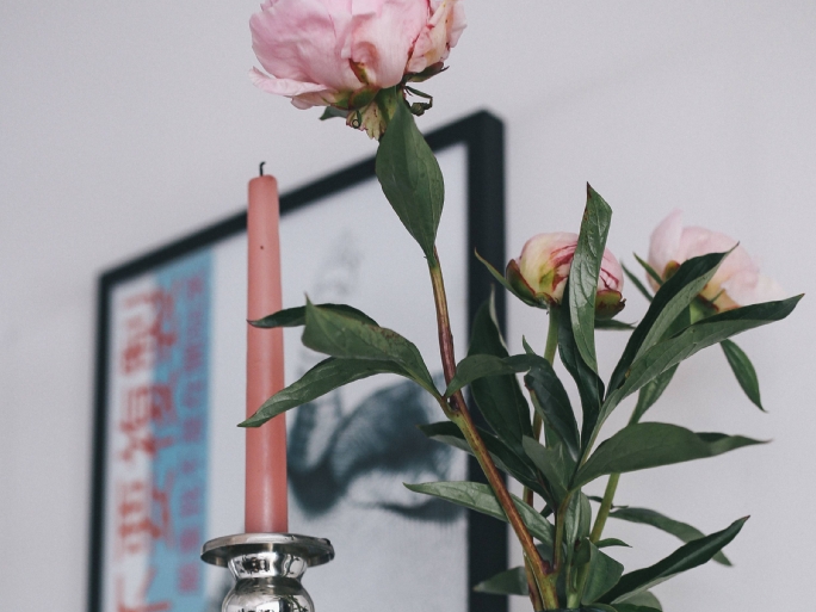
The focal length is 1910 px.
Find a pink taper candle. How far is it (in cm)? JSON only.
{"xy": [265, 365], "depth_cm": 95.7}
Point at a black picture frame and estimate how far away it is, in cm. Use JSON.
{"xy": [478, 563], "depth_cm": 120.1}
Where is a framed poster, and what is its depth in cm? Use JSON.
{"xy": [365, 599], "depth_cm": 127.1}
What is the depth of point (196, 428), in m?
1.417
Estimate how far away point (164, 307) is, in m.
1.466
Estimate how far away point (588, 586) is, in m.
0.939
